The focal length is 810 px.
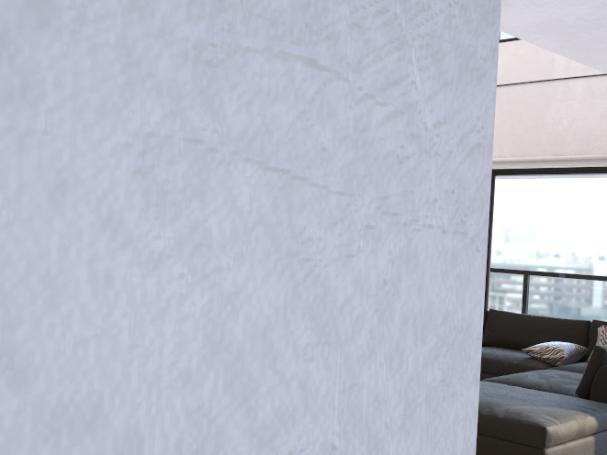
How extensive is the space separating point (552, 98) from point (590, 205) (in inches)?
42.3

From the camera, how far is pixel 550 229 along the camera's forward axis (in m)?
7.95

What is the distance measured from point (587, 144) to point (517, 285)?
150 cm

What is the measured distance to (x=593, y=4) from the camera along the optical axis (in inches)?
103

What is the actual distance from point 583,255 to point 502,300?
924 mm

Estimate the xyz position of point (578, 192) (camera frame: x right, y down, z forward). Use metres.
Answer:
(2.55, -0.32, 7.78)

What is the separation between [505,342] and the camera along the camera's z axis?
24.6ft

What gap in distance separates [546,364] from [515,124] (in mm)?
2569

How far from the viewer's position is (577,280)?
305 inches

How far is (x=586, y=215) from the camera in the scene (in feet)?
25.4

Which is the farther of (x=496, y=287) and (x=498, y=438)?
(x=496, y=287)

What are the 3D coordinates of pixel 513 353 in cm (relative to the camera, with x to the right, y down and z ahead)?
(177, 107, 703)

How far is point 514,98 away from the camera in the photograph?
818 centimetres

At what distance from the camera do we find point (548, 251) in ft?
26.1

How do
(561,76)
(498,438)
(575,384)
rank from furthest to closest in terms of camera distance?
(561,76) → (575,384) → (498,438)

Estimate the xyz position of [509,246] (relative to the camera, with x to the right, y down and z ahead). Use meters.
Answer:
(2.03, 0.19, 8.23)

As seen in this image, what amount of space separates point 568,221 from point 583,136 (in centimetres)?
80

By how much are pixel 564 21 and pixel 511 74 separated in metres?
5.58

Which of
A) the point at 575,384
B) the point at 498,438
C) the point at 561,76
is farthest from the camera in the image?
the point at 561,76

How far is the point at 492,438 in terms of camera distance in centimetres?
460

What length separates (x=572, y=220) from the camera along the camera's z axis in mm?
7813

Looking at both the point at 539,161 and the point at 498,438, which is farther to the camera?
the point at 539,161

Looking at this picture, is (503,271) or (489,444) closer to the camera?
(489,444)
